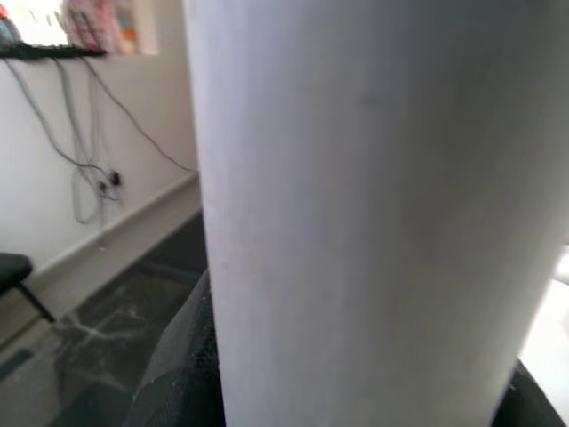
How far off is point (248, 318) from whoever took this picture in millimetres? Number only. 61
How far from the camera would you say the leg near (356, 197) is in millimetres? Number only. 51
Check: point (360, 390) nearer than 40mm to camera? No.
How far is the leg near (356, 197) away from point (248, 318) in millimetres? Number only. 28
Estimate the camera's range to point (247, 226). (Unit: millimetres) Number only. 56
how far is point (404, 340) from point (360, 390) in real life
(Unit: millimetres) Number only. 12
